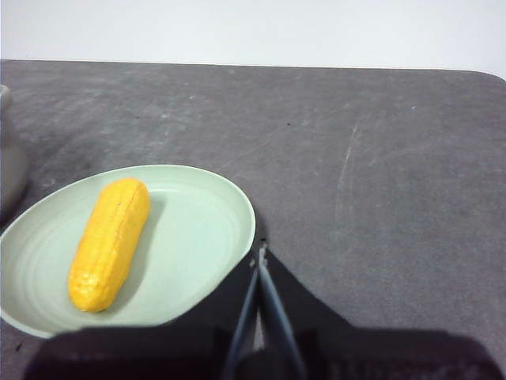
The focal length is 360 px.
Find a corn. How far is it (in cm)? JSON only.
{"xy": [111, 241], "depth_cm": 25.6}
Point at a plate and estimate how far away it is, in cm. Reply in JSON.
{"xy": [198, 229], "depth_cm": 31.6}
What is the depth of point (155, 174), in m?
0.366
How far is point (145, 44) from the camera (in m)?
0.755
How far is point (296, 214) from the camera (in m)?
0.338
